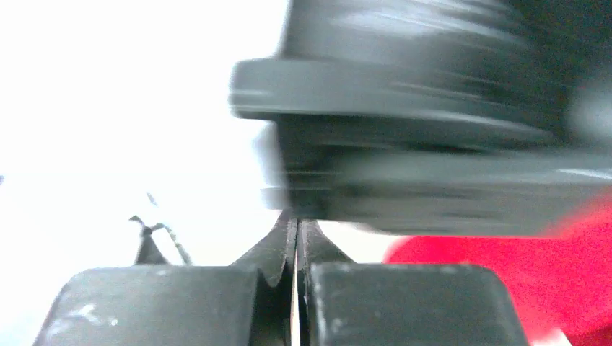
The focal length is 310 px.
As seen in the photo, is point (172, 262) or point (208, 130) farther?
point (208, 130)

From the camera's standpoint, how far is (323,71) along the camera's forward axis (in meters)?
0.070

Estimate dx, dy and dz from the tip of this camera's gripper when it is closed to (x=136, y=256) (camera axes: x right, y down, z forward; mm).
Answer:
(-264, 111, 350)

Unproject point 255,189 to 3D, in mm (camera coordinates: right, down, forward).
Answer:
(-83, 23, 560)

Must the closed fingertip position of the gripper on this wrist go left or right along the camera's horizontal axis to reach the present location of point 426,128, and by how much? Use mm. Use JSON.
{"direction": "right", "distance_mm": 31}

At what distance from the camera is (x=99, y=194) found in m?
0.561

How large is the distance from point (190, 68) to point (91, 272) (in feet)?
2.307

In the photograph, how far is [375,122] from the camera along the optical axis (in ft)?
0.227

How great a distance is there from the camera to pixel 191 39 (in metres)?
0.607

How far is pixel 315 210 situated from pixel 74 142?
69.6cm

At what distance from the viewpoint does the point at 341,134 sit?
72 millimetres

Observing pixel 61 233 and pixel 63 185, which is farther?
pixel 63 185

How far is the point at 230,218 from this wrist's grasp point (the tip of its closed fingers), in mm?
409

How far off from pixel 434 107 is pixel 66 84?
63.6cm

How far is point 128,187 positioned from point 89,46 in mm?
242

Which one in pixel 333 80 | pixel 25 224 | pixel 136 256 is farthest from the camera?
pixel 25 224

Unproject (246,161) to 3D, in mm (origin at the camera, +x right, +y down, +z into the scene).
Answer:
(-104, -28, 583)

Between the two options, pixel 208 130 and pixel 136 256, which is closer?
pixel 136 256

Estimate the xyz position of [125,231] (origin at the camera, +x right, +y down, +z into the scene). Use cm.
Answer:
(-29.8, 9.3, 52.5)

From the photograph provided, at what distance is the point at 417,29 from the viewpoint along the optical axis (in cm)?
7.0

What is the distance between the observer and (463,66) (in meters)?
0.070

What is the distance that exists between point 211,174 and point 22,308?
34.6 centimetres

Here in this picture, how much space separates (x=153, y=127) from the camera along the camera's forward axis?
2.045ft

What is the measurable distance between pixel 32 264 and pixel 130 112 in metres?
0.321

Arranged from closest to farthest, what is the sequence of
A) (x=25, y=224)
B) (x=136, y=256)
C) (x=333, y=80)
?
(x=333, y=80) → (x=136, y=256) → (x=25, y=224)

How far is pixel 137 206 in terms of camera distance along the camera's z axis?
0.550 metres

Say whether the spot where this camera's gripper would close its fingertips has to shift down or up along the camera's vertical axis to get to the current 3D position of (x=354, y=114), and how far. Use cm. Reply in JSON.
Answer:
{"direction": "up", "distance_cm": 3.2}
